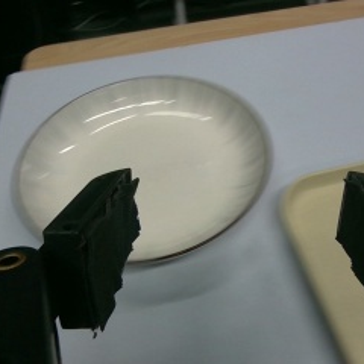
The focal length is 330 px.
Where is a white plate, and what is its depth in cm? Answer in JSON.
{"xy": [144, 163], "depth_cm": 25.9}
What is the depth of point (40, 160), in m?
0.247
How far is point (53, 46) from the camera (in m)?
0.433
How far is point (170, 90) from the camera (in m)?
0.291
